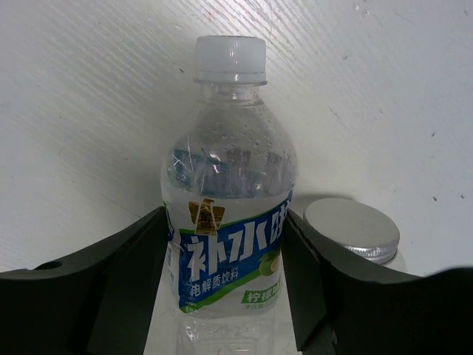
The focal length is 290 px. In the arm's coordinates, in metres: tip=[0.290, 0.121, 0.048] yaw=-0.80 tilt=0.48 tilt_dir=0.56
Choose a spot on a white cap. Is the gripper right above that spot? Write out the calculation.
White cap: pixel (225, 58)
Going straight down, the gripper lands at: (224, 214)
Gap right in the picture ≈ 0.001 m
Gap up in the picture ≈ 0.074 m
Picture right, in the arm's axes = (cos(yaw), sin(yaw)) = (cos(-0.80), sin(-0.80)) = (0.697, -0.717)
Picture up, in the arm's axes = (-sin(yaw), cos(yaw)) = (0.717, 0.697)
Move = gap right · picture right + gap up · picture up = 0.001 · (0.697, -0.717) + 0.074 · (0.717, 0.697) = (0.054, 0.051) m
Target = tip + move = (0.290, 0.121) + (0.054, 0.051) = (0.344, 0.172) m
Length of the move = √(0.054² + 0.051²) = 0.074 m
Lined up (within 0.02 m)? 0.074 ≥ 0.02, so no
